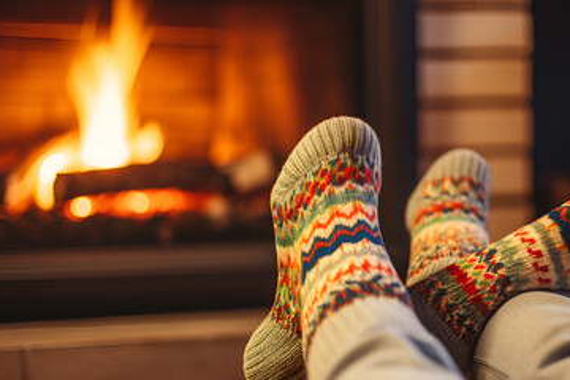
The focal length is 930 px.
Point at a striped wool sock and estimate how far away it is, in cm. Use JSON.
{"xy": [336, 228], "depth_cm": 93.1}
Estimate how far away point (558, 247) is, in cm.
96.5
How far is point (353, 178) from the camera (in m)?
0.990
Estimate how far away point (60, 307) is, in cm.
127.6
